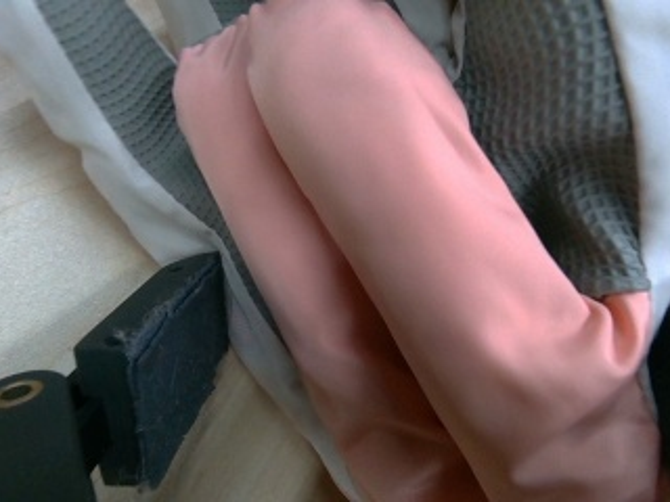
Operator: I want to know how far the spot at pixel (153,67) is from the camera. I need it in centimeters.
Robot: About 8.9 cm
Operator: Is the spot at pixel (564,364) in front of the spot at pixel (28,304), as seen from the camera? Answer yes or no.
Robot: Yes
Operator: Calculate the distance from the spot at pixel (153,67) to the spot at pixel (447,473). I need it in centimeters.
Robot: About 9.2 cm
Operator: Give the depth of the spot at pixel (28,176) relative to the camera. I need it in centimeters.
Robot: About 9.9 cm
